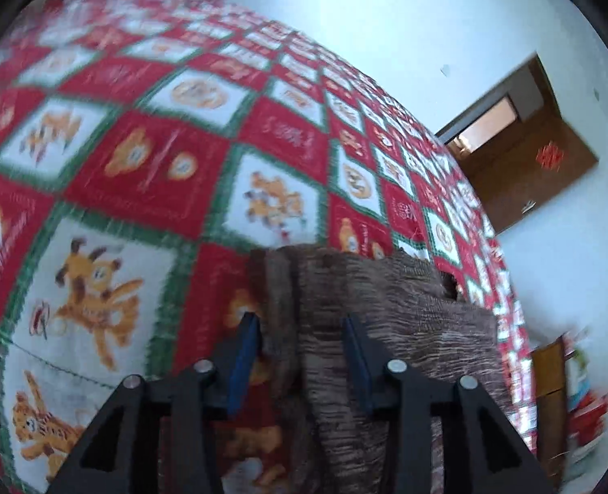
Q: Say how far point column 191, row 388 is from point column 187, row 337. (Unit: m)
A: ~0.046 m
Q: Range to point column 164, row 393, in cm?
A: ~6.0 cm
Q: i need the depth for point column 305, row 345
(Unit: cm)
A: ~11.9 cm
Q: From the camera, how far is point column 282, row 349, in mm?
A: ~117 mm
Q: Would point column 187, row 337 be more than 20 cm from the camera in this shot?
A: no
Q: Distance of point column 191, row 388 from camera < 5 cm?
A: no
